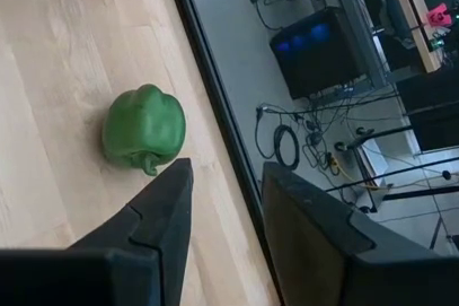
If a curtain were drawn across the photo starting from the left edge, would the green pepper at [144, 124] be hidden before the centre is? Answer: yes
From the camera's perspective, should a hand pushing the green pepper at [144, 124] sideways toward the gripper start on its right or left side? Answer: left
